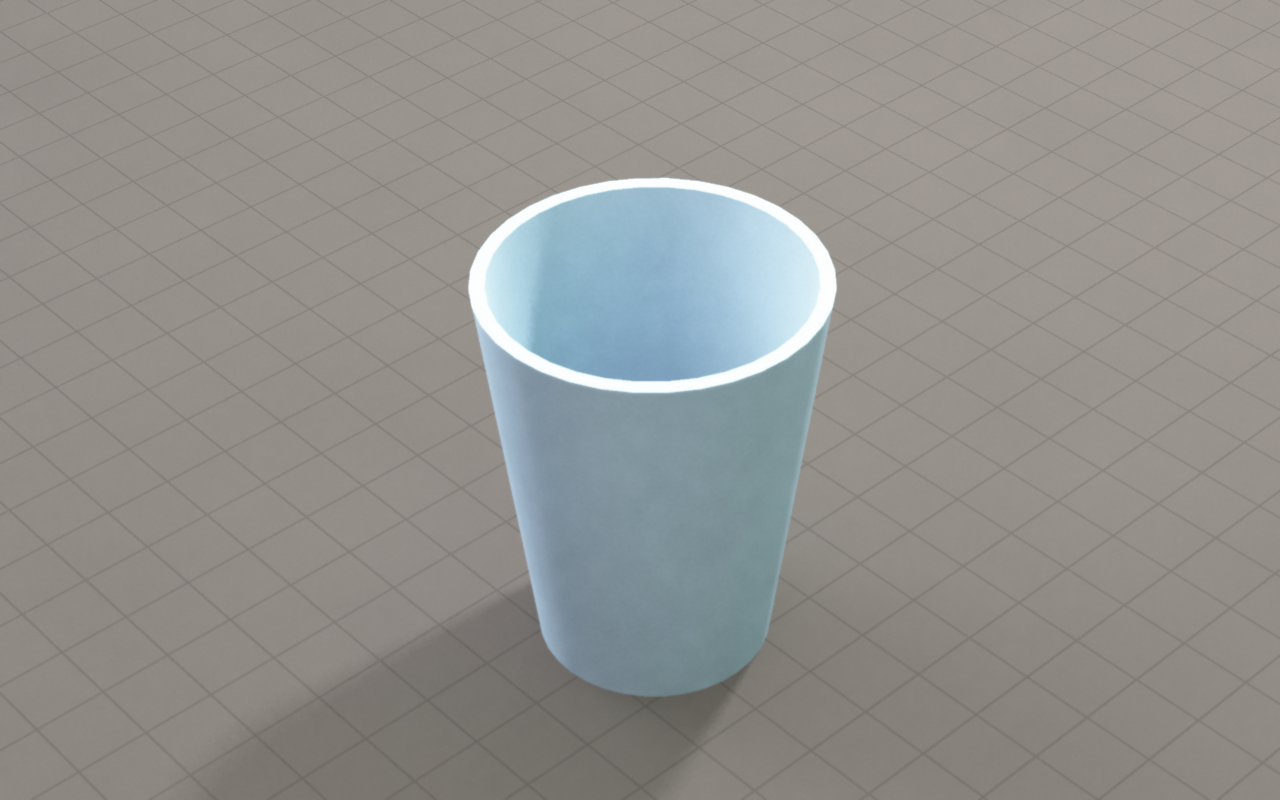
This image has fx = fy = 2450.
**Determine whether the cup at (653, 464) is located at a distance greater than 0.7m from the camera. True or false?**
False.

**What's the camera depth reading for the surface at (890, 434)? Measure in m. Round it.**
Approximately 0.60m.

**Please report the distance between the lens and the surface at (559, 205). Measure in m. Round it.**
Approximately 0.51m.

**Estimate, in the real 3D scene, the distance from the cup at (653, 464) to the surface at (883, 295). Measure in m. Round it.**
Approximately 0.18m.

